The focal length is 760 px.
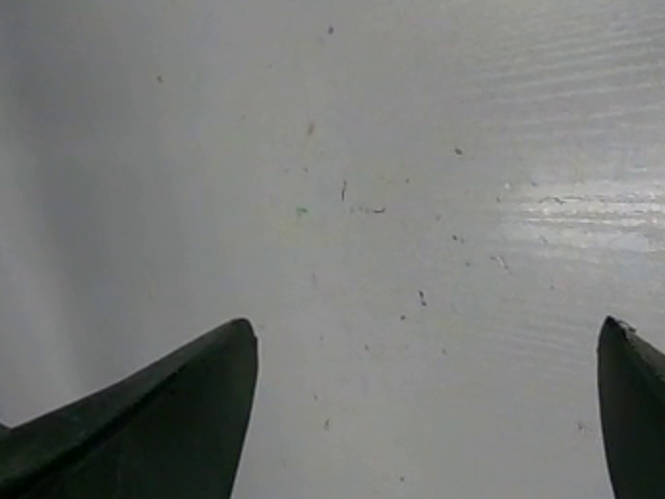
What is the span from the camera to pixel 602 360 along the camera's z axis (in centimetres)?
13.5

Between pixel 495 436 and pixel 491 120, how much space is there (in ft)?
0.400

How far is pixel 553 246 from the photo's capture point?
232 mm

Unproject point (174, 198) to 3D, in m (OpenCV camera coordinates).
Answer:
(-0.078, -0.026, 0.398)

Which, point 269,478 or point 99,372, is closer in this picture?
point 269,478

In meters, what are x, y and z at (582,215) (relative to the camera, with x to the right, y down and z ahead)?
(0.075, -0.010, 0.221)

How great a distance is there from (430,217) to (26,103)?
12.71 inches

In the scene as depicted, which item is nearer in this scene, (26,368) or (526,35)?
(526,35)

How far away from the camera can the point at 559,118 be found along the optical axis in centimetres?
21.6

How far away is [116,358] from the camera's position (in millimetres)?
529

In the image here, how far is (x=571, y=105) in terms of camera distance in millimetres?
211

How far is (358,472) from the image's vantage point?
0.362 metres

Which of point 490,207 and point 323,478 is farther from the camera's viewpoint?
point 323,478

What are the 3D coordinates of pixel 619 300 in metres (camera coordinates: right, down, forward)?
(0.087, 0.016, 0.221)

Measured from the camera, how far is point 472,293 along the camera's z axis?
266 mm

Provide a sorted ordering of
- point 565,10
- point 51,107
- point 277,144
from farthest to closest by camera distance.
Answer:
point 51,107, point 277,144, point 565,10

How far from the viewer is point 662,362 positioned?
11.1cm

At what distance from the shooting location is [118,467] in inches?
3.72

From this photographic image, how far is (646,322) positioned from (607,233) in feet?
0.096

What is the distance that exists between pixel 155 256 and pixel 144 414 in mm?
343

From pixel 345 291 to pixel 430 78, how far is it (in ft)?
0.352

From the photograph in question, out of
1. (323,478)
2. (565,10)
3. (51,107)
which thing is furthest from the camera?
(51,107)

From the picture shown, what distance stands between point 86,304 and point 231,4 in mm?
288
